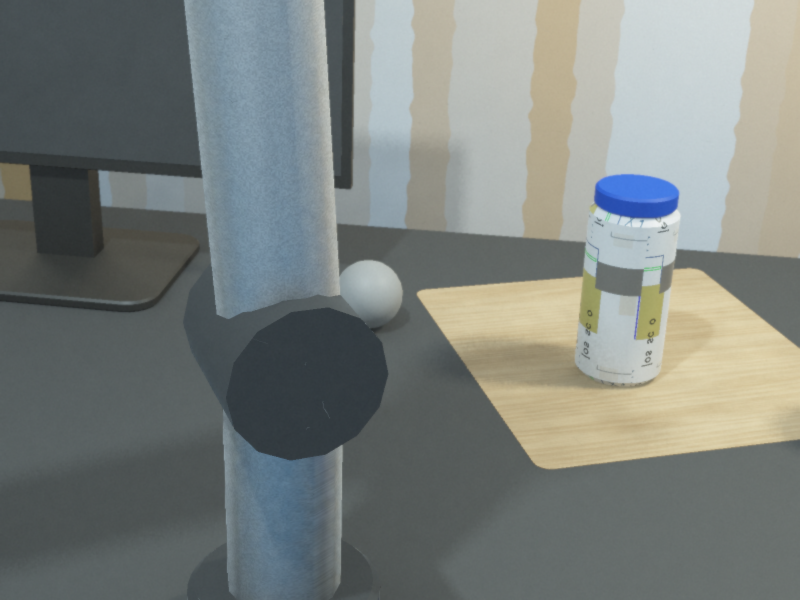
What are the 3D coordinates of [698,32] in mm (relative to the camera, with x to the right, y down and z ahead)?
(324, -290, 1352)

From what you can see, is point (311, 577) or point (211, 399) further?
point (211, 399)

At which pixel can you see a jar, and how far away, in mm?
[627, 279], 922 mm

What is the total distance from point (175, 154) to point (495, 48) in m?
0.455

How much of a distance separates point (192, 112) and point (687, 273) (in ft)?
1.584

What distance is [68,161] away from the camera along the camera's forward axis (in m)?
1.100

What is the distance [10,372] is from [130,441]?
14.8cm

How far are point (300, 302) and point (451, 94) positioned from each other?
0.881 m

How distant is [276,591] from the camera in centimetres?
63.9

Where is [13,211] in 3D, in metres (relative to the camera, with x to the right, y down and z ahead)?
(-0.397, -0.091, 1.280)

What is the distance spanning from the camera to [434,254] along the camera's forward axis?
1.206 metres

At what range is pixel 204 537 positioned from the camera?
0.765m

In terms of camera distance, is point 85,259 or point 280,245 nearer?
point 280,245

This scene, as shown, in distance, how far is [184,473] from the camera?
0.831 metres

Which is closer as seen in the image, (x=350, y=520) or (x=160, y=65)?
(x=350, y=520)

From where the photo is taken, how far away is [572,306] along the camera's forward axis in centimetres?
110.1

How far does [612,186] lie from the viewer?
925mm

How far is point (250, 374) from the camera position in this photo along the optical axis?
1.856 feet
